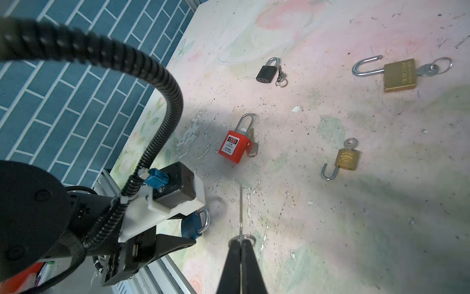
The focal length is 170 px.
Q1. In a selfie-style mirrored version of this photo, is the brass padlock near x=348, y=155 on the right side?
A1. no

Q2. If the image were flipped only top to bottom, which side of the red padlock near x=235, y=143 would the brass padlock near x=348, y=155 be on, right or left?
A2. right

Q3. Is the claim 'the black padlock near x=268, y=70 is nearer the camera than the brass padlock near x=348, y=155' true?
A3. no

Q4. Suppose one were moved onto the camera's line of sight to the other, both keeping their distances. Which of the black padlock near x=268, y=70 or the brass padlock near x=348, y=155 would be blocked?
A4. the black padlock

